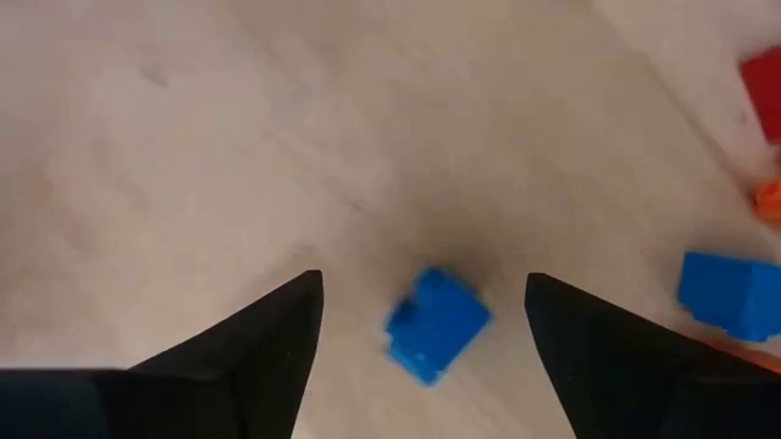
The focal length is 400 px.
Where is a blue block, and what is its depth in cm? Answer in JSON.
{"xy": [437, 318], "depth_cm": 14.1}
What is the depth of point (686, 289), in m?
0.148
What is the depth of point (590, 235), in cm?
15.4
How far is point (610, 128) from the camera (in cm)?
15.1
